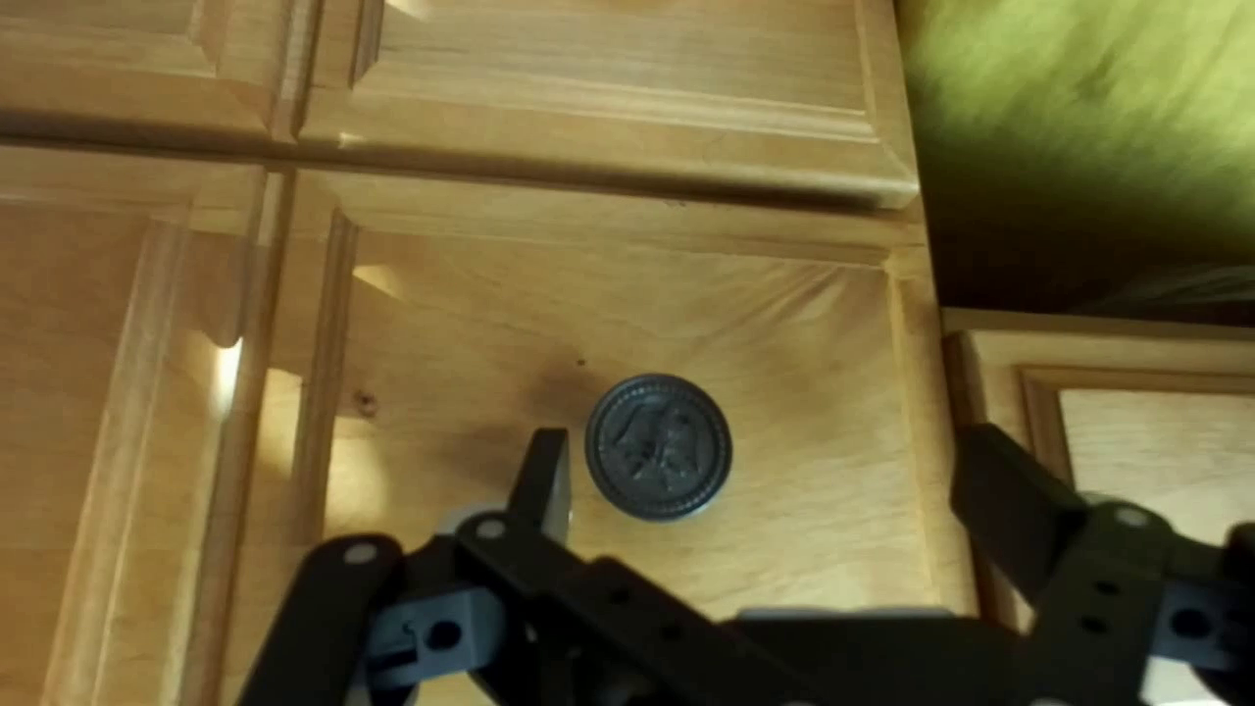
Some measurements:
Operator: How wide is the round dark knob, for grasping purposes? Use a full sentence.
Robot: From the image, the width of the round dark knob is estimated at 31 millimetres.
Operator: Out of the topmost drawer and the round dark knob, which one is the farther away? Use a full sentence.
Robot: Of the topmost drawer and the round dark knob, the more remote from the camera is the topmost drawer.
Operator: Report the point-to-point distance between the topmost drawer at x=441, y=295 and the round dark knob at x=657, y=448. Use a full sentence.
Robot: Taking depth into account, the topmost drawer and the round dark knob are 65 millimetres apart.
